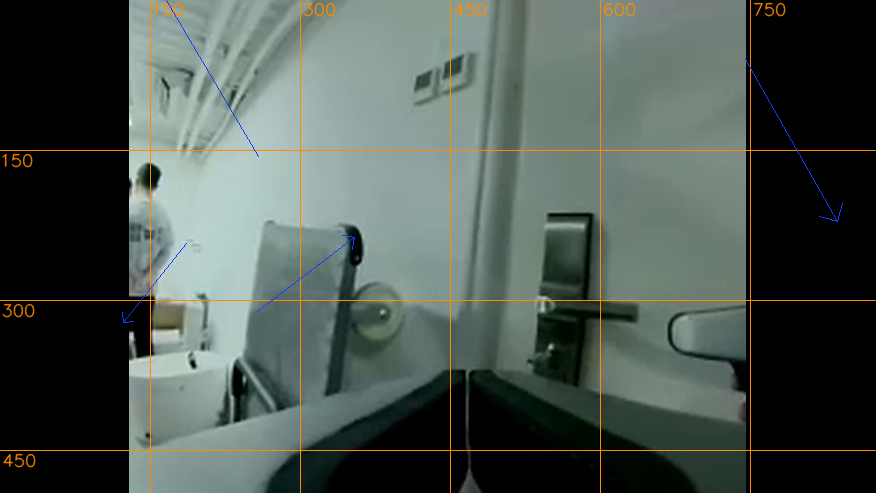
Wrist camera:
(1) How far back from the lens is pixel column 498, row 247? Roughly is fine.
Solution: about 2 feet
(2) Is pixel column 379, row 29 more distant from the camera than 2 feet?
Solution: yes
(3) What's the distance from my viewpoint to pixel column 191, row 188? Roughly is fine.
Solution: about 15 feet
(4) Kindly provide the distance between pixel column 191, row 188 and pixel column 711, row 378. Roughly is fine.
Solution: about 19 feet
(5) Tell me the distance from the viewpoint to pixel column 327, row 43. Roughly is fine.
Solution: about 5 feet
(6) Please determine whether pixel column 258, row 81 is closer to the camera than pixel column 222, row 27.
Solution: no
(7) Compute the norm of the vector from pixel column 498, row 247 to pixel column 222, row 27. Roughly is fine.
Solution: about 7 feet
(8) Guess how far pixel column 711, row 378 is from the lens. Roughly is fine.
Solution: about 1 foot
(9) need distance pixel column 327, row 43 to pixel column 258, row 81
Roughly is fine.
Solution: about 5 feet
